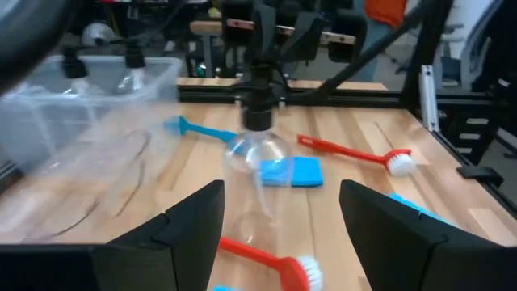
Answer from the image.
To line the gripper up with the black bottle cap seen at (74, 69), it needs to move 24.2 centimeters to the left.
Counting only the direction the gripper points, the black bottle cap seen at (74, 69) is ahead of the jaw tips by 23.7 centimeters.
The vertical component of the black bottle cap seen at (74, 69)'s offset from the gripper axis, in the wrist image, is 3.8 centimeters up.
